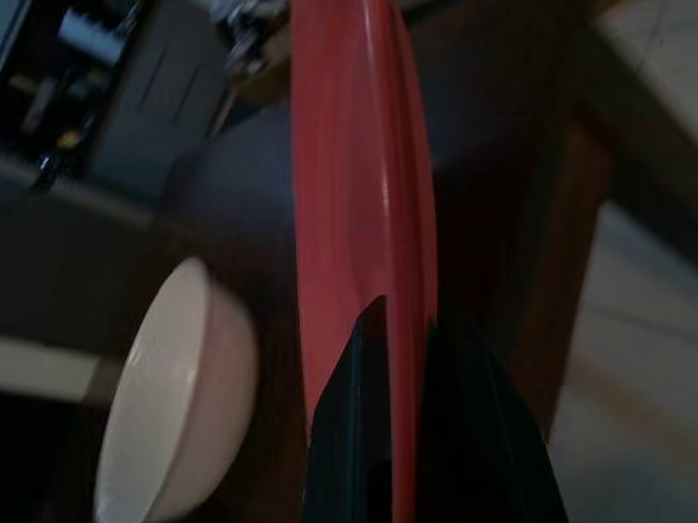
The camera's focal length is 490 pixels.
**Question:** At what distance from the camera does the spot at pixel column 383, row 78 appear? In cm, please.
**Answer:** 7.1 cm

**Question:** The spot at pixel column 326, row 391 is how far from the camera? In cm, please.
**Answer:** 7.7 cm

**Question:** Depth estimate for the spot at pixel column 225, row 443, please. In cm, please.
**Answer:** 23.4 cm

